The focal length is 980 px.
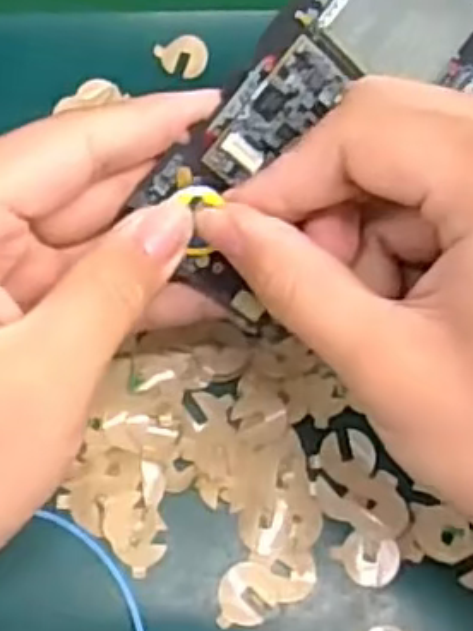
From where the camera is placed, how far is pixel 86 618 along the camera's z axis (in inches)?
12.00

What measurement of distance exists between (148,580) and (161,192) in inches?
4.83

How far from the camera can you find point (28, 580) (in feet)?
1.00

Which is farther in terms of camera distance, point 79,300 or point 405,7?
point 405,7

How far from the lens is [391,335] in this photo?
0.770ft

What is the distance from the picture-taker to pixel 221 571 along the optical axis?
312 millimetres

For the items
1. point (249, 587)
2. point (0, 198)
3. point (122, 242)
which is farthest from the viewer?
point (249, 587)

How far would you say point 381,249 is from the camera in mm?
272

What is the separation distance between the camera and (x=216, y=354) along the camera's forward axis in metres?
0.33

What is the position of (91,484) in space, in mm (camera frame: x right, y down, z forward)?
(-46, 53, 314)

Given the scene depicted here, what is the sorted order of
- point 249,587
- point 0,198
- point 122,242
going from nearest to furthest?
point 0,198 < point 122,242 < point 249,587

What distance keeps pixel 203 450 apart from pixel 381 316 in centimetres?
10.5

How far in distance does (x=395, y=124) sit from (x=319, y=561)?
0.15 metres

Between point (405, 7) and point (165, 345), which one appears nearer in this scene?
point (405, 7)

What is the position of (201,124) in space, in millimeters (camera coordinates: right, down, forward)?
(-10, -52, 264)

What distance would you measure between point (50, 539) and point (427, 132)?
170 mm

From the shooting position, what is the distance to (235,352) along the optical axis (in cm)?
33.0

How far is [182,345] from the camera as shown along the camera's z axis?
1.087 feet

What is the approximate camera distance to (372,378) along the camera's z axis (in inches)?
9.33

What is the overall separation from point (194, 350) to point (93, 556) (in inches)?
2.86

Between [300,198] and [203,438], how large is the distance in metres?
0.10

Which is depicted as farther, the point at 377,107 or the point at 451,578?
the point at 451,578

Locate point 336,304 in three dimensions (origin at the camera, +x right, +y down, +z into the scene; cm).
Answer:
(2.4, -0.3, 24.2)
